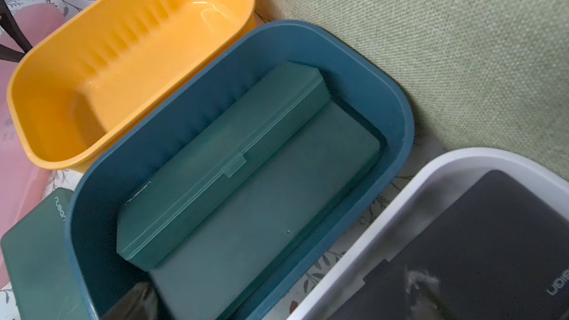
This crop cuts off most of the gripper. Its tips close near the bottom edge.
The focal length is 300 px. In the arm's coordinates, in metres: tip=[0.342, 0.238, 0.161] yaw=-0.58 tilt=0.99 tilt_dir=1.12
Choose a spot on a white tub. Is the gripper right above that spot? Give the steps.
White tub: at (319, 301)
Where the gripper would land: (309, 307)
Gap right in the picture ≈ 0.005 m
Gap up in the picture ≈ 0.003 m
Picture right, in the arm's axes = (cos(yaw), sin(yaw)) = (cos(-0.58), sin(-0.58)) = (0.836, -0.548)
Picture up, in the arm's axes = (-sin(yaw), cos(yaw)) = (0.548, 0.836)
Move = gap right × picture right + gap up × picture up = 0.005 × (0.836, -0.548) + 0.003 × (0.548, 0.836) = (0.006, 0.000) m
New position = tip + move = (0.342, 0.238) + (0.006, 0.000) = (0.348, 0.238) m
Length of the move = √(0.006² + 0.000²) = 0.006 m
Lined up (within 0.02 m)? 0.006 < 0.02, so yes
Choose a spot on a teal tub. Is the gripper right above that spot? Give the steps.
Teal tub: at (386, 83)
Where the gripper would land: (309, 307)
Gap right in the picture ≈ 0.061 m
Gap up in the picture ≈ 0.132 m
Picture right, in the arm's axes = (cos(yaw), sin(yaw)) = (cos(-0.58), sin(-0.58)) = (0.836, -0.548)
Picture up, in the arm's axes = (-sin(yaw), cos(yaw)) = (0.548, 0.836)
Move = gap right × picture right + gap up × picture up = 0.061 × (0.836, -0.548) + 0.132 × (0.548, 0.836) = (0.123, 0.077) m
New position = tip + move = (0.342, 0.238) + (0.123, 0.077) = (0.465, 0.315) m
Length of the move = √(0.123² + 0.077²) = 0.145 m
Lined up (within 0.02 m)? 0.145 ≥ 0.02, so no
